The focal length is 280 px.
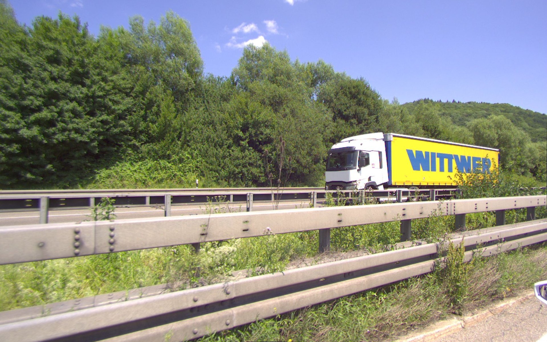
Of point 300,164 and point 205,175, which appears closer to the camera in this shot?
point 205,175

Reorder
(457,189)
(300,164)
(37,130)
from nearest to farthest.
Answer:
(457,189), (37,130), (300,164)

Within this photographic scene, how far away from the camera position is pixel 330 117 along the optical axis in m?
33.9

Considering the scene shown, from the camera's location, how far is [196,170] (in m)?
24.4

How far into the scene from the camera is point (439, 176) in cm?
1870

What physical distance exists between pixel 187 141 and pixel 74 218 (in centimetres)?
1635

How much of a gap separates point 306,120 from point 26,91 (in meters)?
21.0

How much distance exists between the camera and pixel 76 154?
19934 millimetres

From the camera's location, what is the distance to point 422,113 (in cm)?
4830

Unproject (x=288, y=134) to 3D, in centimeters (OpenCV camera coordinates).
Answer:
(118, -333, 2533)

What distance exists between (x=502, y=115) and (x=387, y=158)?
178ft

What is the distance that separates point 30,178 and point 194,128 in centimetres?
1213

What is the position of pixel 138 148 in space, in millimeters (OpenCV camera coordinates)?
(-11053, -1944, 22688)

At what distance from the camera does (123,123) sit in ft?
73.8

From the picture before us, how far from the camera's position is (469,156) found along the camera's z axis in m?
20.9

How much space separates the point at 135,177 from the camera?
21.1 m

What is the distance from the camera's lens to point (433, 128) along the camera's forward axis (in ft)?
142

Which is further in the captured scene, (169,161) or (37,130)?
(169,161)

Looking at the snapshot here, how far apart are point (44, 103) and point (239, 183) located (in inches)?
569

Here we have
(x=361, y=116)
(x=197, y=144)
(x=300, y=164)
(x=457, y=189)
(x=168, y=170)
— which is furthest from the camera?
(x=361, y=116)

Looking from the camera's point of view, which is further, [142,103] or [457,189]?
[142,103]

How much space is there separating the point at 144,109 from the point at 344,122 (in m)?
21.1

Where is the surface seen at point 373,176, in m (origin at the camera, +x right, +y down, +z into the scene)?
(5.40, 0.20, 15.52)
